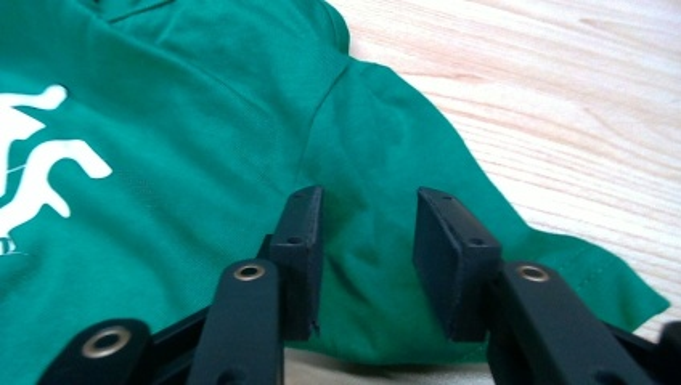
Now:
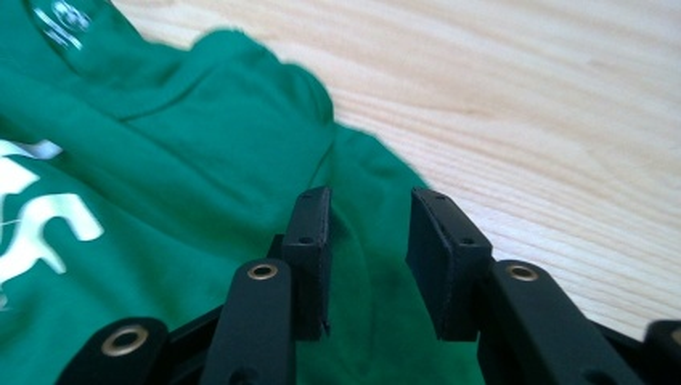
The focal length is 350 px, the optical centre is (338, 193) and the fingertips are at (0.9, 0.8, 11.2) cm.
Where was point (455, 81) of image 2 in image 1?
[441, 45]
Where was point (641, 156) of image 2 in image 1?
[641, 111]
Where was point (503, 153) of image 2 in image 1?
[495, 115]
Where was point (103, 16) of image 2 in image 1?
out of view
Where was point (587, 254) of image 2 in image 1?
[588, 214]
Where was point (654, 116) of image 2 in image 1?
[653, 70]
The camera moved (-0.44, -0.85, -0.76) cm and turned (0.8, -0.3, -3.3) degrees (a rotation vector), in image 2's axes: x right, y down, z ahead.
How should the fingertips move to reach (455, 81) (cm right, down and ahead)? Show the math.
Same point in image 1: (441, 45)
Lens distortion: small
Without the rotation = (441, 45) rotated by (-0.8, 0.3, 3.3) degrees = (451, 57)
Shift in y = 57 - 81 = -24 px
Pixels from centre = 57 - 193 = -136 px
Depth = (focal length * move down - pixels from centre * move ahead) / shift = (350 * (-0.85) - (-136) * (-0.76)) / (-24) = (-297.5 - 103.36) / (-24) = -400.86 / (-24) = 16.7 cm
Right of the camera = (x - centre x) * depth / focal length = (455 - 338) * 16.7 / 350 = 5.6 cm
Down from the camera = (y - centre y) * depth / focal length = (81 - 193) * 16.7 / 350 = -5.3 cm
Offset = (right, down, depth) - fingertips = (5.6, -5.3, 16.7) - (0.9, 0.8, 11.2) = (4.7, -6.1, 5.5) cm
Between the fingers? no
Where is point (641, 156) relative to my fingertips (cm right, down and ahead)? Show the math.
Same point in image 1: (641, 111)
Lens distortion: small
Without the rotation = (641, 111) rotated by (-0.8, 0.3, 3.3) degrees = (647, 133)
Shift in y = 133 - 156 = -23 px
Pixels from centre = 133 - 193 = -60 px
Depth = (focal length * move down - pixels from centre * move ahead) / shift = (350 * (-0.85) - (-60) * (-0.76)) / (-23) = (-297.5 - 45.6) / (-23) = -343.1 / (-23) = 14.9 cm
Right of the camera = (x - centre x) * depth / focal length = (641 - 338) * 14.9 / 350 = 12.9 cm
Down from the camera = (y - centre y) * depth / focal length = (156 - 193) * 14.9 / 350 = -1.6 cm
Offset = (right, down, depth) - fingertips = (12.9, -1.6, 14.9) - (0.9, 0.8, 11.2) = (12.0, -2.4, 3.7) cm
Between the fingers? no
